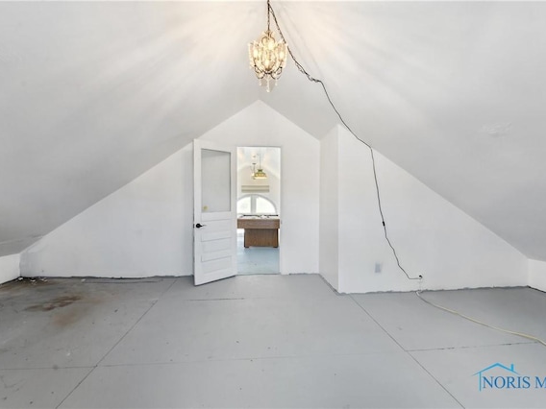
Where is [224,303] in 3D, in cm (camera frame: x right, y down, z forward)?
(-58, 119, 279)

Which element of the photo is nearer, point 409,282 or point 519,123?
point 519,123

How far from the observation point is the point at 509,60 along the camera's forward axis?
1375mm

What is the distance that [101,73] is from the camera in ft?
5.87

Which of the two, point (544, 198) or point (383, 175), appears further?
point (383, 175)

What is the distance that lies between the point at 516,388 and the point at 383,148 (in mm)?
2400

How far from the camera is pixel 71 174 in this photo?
8.74ft

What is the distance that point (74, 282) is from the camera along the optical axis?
3.45 m

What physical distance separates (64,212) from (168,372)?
119 inches

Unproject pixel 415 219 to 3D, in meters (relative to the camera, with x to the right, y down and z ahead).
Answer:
(1.93, 0.20, 3.15)

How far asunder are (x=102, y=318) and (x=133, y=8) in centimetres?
278

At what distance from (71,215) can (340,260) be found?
4.05 metres

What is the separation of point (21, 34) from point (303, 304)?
3.13m

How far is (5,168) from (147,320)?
1.86 m

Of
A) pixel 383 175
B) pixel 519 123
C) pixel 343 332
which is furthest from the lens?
pixel 383 175

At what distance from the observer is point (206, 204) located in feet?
12.1

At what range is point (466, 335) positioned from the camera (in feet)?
6.97

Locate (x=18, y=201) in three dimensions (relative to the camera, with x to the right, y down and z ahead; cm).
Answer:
(-273, -4, 251)

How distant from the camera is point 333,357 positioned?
5.99ft

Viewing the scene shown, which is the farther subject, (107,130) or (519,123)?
(107,130)

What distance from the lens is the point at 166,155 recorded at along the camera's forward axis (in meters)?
3.70

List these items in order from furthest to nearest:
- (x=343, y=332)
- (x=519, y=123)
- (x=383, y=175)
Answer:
(x=383, y=175) → (x=343, y=332) → (x=519, y=123)

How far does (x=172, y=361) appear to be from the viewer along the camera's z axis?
5.84ft
